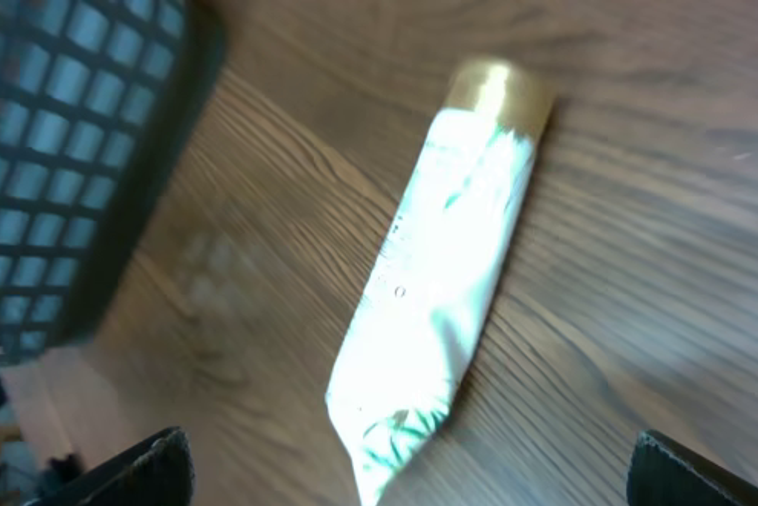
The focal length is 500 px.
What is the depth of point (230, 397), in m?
0.348
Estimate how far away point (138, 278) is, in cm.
42.1
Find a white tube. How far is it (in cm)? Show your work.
Location: (420, 315)
Opposite edges: (355, 477), (521, 71)
Size in pixels = √((521 - 355)² + (477 - 71)²) = 439 px
True size ≈ 19.9 cm
Depth = focal length × true size / size in pixels = 500 × 19.9 / 439 = 22.7 cm
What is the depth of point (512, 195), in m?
0.226
